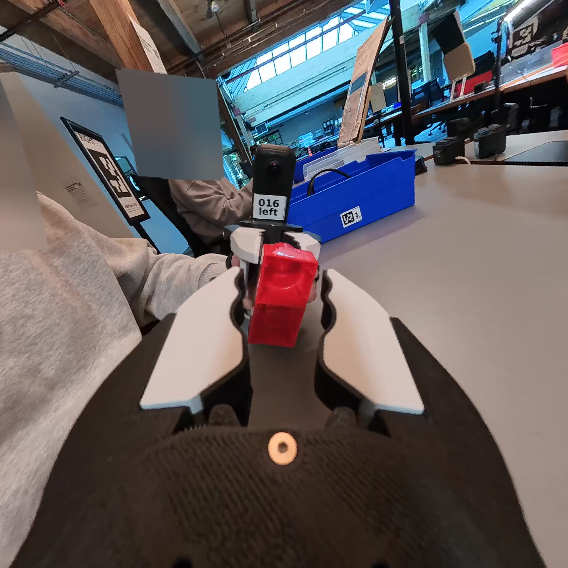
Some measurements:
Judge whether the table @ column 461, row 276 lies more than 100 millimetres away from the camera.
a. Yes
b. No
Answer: a
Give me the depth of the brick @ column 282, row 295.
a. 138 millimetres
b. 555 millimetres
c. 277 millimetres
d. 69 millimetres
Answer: a
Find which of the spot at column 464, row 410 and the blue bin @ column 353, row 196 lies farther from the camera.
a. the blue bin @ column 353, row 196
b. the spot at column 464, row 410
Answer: a
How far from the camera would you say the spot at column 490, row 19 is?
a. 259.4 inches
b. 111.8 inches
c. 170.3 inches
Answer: c
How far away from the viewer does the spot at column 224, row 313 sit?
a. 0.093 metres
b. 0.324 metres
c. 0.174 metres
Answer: a
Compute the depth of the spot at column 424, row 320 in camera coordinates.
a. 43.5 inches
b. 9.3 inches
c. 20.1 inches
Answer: b
